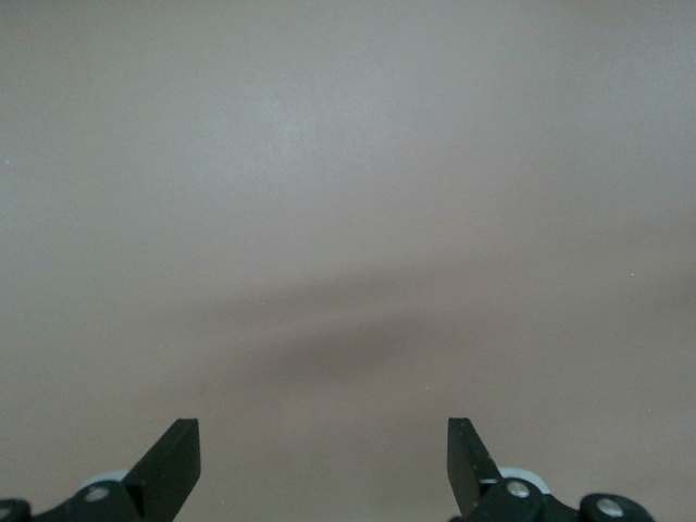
Looking through the camera, the spot at column 42, row 65 is about 492 millimeters away.
Taking depth into account, the spot at column 484, row 398 and the spot at column 42, row 65 are 717 millimeters apart.
In this image, the depth of the spot at column 330, row 218 is roughly 552 millimeters.
The distance separating the spot at column 320, row 35 and the spot at column 330, row 218 is roughly 223 millimeters.
Straight-line distance, the spot at column 293, row 283 to the spot at column 253, row 479: 297 millimeters.
The estimated depth of the spot at column 552, row 367 from the camera is 619 millimeters.
From the lens, the spot at column 293, row 283 is about 563 millimeters away.
